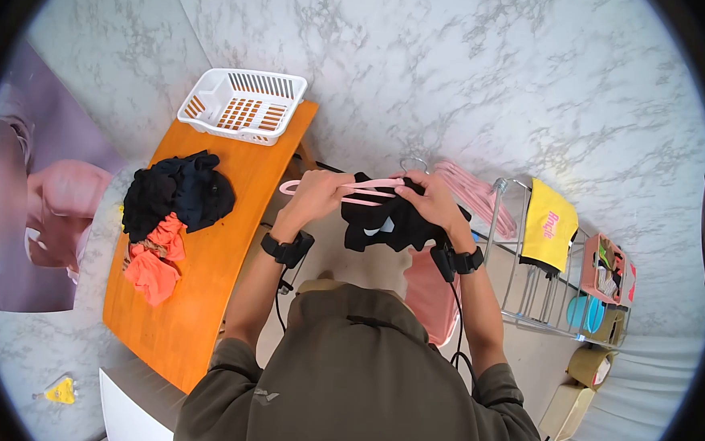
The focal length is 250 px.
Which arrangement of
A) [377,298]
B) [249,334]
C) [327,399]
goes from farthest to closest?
[377,298] → [249,334] → [327,399]

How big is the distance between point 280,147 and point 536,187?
0.900m

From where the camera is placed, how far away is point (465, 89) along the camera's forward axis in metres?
0.589

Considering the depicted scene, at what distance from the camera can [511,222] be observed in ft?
2.663

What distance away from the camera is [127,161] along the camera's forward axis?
0.588 metres

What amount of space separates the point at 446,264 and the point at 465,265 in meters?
0.042

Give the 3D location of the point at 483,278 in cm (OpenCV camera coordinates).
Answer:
(21.8, 9.4, 36.0)

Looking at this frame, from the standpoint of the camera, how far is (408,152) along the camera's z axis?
1.019 meters

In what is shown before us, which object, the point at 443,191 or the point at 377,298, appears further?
the point at 377,298

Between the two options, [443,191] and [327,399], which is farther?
[443,191]

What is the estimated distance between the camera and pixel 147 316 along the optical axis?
1.946 ft

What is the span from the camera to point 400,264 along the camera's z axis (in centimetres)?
148.2

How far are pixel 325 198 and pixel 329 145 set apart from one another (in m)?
0.921

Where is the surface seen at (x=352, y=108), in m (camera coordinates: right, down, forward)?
(0.002, -0.437, 0.894)

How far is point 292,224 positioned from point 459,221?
266mm

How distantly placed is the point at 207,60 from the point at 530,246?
1452mm

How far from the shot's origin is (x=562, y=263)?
26.03 inches

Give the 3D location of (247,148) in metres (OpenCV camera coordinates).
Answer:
(-0.355, -0.249, 0.761)

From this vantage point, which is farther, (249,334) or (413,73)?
(413,73)

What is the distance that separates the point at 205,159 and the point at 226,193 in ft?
0.410

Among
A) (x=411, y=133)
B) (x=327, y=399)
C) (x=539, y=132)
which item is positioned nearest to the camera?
(x=327, y=399)

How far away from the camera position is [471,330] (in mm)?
368

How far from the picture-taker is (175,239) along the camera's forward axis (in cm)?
66.9
